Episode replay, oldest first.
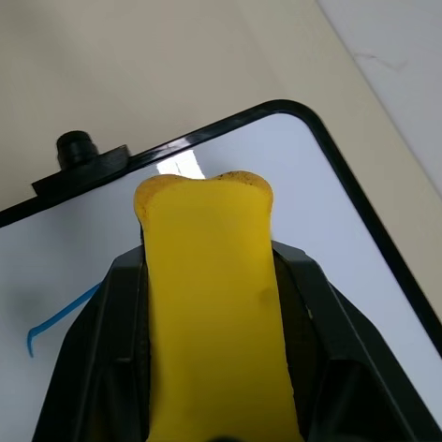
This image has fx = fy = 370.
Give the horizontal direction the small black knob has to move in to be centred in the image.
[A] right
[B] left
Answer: A
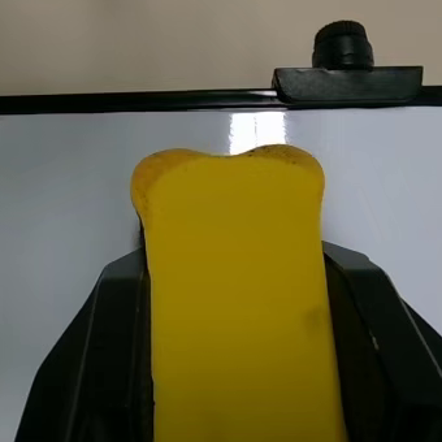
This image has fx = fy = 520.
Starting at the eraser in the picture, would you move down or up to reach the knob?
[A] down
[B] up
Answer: B
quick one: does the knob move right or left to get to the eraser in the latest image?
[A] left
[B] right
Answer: A
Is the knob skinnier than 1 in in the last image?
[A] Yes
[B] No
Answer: A
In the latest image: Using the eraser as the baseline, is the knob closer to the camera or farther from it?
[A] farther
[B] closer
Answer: A
